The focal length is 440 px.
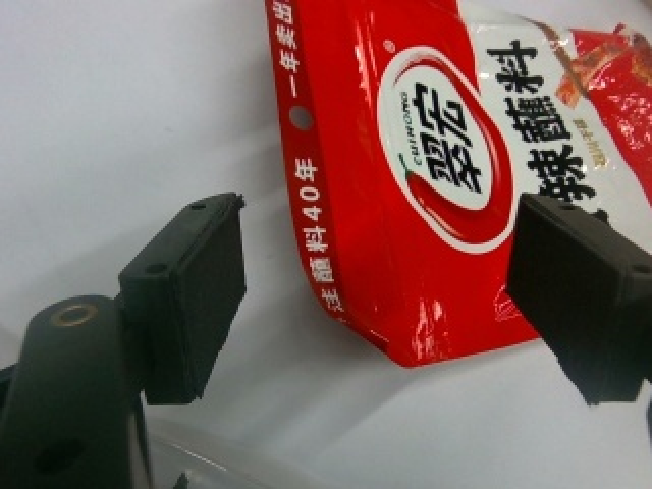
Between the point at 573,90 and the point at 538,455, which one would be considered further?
the point at 573,90

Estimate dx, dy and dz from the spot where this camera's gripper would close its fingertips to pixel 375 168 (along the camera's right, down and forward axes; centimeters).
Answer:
(0.6, -2.1, 4.0)

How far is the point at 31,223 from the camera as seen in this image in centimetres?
13.1

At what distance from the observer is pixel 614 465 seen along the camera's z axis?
0.152 m

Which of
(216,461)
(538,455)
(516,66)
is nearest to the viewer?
(216,461)

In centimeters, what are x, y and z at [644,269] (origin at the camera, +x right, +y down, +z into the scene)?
(5.5, 0.4, 7.3)

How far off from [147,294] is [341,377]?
0.262ft

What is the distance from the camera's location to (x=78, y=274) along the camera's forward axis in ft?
0.424

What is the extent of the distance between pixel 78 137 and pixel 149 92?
1.11 inches

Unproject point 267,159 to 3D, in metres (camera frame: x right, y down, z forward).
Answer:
(-0.020, -0.030, 0.158)

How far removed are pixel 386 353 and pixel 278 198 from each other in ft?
0.213

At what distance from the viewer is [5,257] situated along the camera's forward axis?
0.126m

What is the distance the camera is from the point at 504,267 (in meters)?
0.161

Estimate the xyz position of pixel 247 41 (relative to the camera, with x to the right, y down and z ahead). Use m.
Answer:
(-0.030, -0.079, 0.173)

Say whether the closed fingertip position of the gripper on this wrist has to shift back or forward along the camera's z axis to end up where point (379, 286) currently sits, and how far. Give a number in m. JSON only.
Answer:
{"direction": "forward", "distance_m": 0.023}

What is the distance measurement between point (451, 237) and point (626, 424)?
98 mm

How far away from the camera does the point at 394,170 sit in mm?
152

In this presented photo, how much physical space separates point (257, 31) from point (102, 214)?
95 mm

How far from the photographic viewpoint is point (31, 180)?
0.443ft

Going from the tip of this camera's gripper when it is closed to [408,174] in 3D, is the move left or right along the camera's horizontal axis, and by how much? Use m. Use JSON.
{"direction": "right", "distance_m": 0.019}

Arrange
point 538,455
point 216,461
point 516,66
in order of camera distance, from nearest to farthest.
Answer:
point 216,461 → point 538,455 → point 516,66

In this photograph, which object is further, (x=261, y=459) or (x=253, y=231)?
(x=253, y=231)

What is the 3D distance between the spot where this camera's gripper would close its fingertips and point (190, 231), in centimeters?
4.2

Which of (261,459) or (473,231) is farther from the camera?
(473,231)

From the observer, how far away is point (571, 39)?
0.682ft

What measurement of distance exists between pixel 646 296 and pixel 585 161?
0.136 metres

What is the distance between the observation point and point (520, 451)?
14.5cm
